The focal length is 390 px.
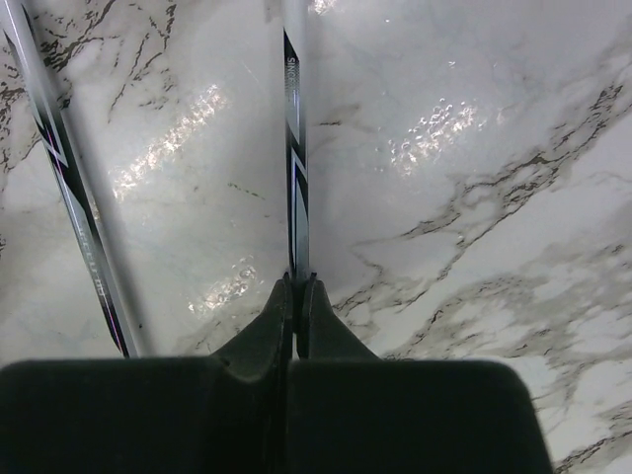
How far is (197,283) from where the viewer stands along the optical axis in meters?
0.15

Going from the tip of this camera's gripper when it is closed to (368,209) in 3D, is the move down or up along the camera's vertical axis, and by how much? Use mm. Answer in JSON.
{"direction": "up", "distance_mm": 30}

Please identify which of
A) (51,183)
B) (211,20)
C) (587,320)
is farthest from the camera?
(587,320)

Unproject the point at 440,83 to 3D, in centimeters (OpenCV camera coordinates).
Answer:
(3.8, -4.9, 12.1)

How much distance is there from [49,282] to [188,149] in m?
0.08

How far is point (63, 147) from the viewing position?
0.12m

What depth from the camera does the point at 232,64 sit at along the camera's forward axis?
118 millimetres

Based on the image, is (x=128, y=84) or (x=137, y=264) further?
(x=137, y=264)

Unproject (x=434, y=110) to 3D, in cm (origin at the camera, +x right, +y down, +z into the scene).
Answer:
(3.8, -4.2, 12.5)

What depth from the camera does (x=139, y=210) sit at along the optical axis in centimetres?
13.8

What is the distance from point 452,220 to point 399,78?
2.11 inches

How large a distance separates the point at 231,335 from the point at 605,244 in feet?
0.50

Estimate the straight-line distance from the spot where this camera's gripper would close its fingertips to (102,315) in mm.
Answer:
83

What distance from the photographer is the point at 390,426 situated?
30mm

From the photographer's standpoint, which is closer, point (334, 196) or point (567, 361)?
point (334, 196)

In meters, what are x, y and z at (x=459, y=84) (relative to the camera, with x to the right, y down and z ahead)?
(0.044, -0.049, 0.121)

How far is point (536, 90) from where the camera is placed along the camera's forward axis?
0.12 meters

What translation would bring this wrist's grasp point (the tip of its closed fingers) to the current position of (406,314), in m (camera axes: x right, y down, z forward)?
(0.042, 0.011, 0.009)

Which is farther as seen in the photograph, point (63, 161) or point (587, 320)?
point (587, 320)

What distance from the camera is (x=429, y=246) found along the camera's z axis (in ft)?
0.48

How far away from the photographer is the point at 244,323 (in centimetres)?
15.9

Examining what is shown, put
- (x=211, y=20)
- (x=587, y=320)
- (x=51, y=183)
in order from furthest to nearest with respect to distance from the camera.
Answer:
(x=587, y=320)
(x=51, y=183)
(x=211, y=20)

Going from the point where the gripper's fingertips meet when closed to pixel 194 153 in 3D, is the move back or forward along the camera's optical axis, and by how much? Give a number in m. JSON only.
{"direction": "back", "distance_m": 0.020}

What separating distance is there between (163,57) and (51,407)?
0.11 m

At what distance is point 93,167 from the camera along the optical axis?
130 millimetres

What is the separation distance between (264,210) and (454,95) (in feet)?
0.24

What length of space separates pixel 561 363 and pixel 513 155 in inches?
4.01
